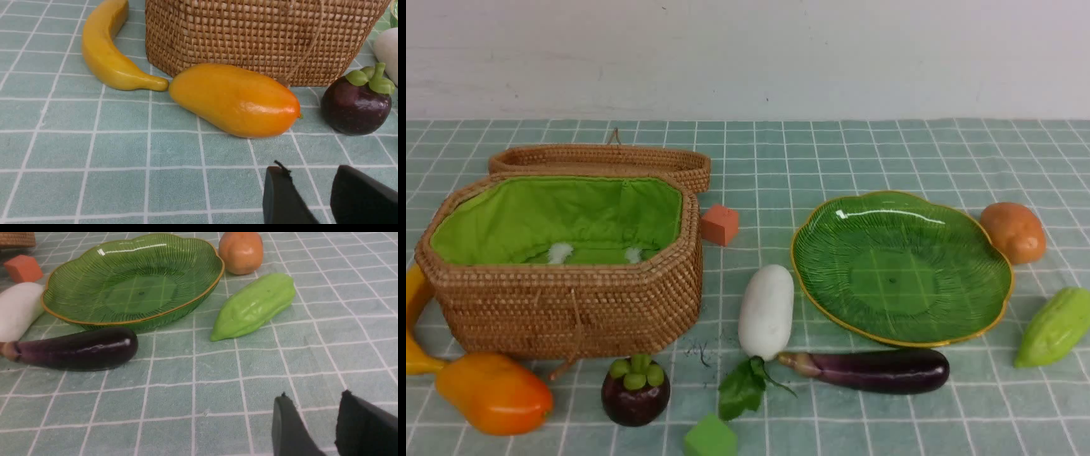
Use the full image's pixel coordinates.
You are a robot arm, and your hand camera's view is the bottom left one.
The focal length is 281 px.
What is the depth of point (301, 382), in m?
0.274
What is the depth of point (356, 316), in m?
0.337
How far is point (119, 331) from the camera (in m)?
0.299
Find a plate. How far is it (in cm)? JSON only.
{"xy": [133, 269], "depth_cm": 47.4}
